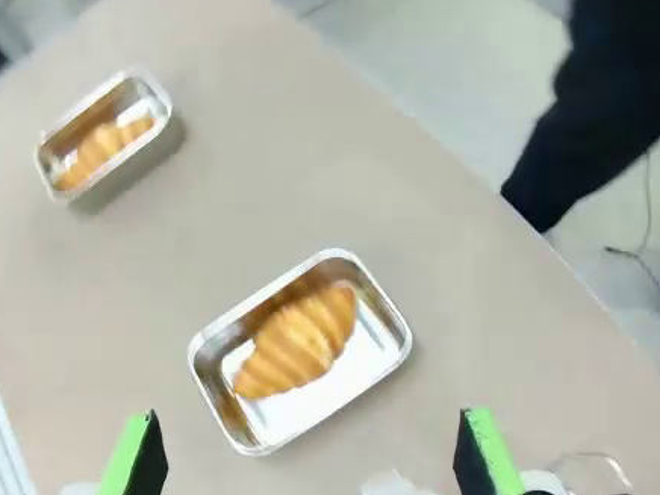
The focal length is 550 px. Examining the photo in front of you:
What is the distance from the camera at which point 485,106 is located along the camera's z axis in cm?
169.2

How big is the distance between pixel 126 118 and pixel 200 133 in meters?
0.118

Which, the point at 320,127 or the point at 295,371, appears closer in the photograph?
the point at 295,371

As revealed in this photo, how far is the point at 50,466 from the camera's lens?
0.515 meters

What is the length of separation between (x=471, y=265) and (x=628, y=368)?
189 millimetres

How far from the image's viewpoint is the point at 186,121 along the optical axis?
680mm

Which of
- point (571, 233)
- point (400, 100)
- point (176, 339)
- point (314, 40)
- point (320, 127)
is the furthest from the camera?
point (400, 100)

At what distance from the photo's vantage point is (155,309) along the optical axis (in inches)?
22.62

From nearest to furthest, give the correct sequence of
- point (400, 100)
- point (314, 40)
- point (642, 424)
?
point (642, 424), point (314, 40), point (400, 100)

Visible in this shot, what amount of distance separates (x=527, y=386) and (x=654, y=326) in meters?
1.071

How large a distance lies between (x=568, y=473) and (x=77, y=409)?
1.657ft

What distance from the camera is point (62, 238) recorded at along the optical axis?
640 millimetres

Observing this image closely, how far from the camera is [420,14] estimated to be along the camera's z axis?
191.1 cm

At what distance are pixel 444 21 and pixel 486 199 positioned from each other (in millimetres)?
1547

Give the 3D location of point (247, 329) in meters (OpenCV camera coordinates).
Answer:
(-0.078, 0.078, 0.517)

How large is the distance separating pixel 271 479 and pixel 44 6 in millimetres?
2776

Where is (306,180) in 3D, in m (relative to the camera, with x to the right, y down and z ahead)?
(-0.026, -0.074, 0.607)

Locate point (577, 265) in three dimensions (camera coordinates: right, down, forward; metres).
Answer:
(0.683, 0.048, 1.407)

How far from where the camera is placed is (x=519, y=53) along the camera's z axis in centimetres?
175.6

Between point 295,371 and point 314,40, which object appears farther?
point 314,40

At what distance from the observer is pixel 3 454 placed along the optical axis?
67.8cm

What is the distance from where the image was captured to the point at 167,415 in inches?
20.55

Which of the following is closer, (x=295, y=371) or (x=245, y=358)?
(x=295, y=371)
